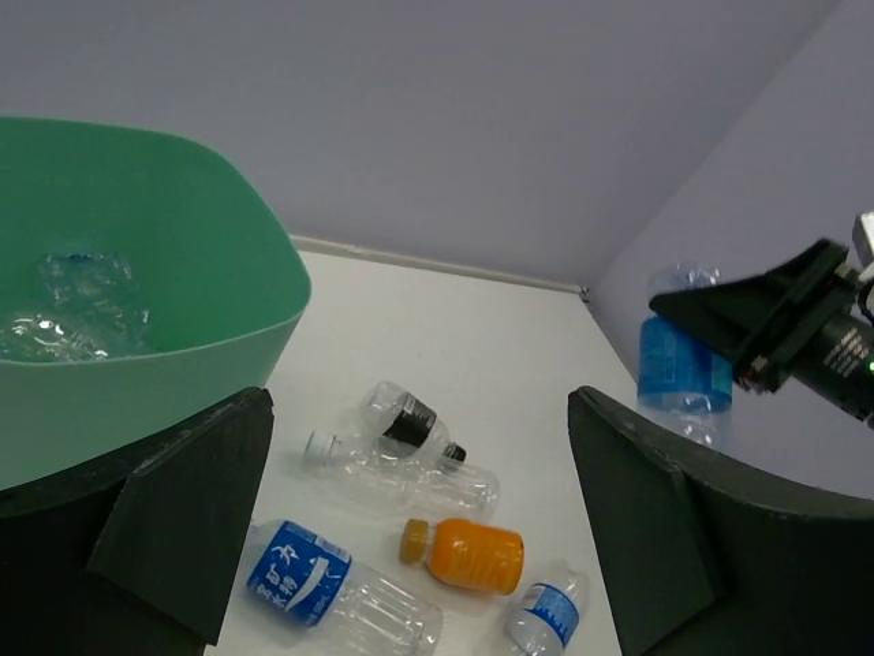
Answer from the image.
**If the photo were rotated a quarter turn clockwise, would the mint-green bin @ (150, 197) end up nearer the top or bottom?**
Top.

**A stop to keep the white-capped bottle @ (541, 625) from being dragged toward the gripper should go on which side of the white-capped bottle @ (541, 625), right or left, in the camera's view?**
Left.

